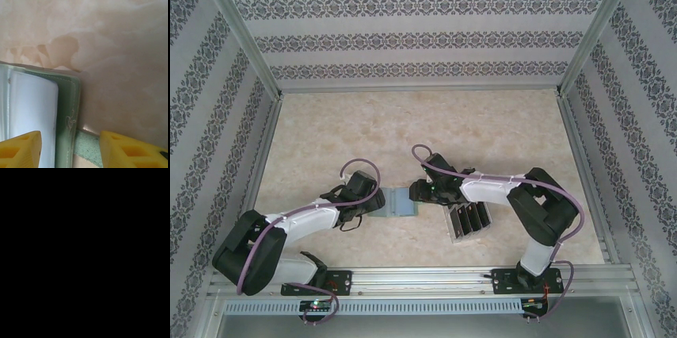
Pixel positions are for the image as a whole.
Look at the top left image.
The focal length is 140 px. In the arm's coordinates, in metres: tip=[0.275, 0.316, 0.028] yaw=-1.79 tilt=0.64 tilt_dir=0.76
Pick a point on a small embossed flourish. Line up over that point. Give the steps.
Small embossed flourish: at (70, 122)
Going straight down, the gripper lands at: (80, 129)
Error right in the image ≈ -0.007 m
Error up in the image ≈ 0.006 m
Image right, in the arm's axes = (cos(yaw), sin(yaw)) = (cos(-1.79), sin(-1.79)) = (-0.217, -0.976)
Image up, in the arm's axes = (-sin(yaw), cos(yaw)) = (0.976, -0.217)
Move = error right * image right + error up * image up = -0.007 * (-0.217, -0.976) + 0.006 * (0.976, -0.217) = (0.007, 0.006) m
Target = tip + move = (0.275, 0.316) + (0.007, 0.006) = (0.282, 0.322) m
Length of the move = sqrt(0.007^2 + 0.006^2) = 0.009 m
Lined up already (within 0.02 m)? 0.009 < 0.02, so yes
